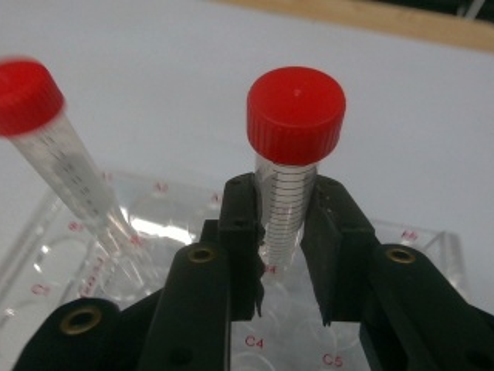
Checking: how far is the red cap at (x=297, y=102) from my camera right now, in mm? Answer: Approx. 57 mm.
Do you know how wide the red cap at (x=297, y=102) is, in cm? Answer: Approx. 1.6 cm.
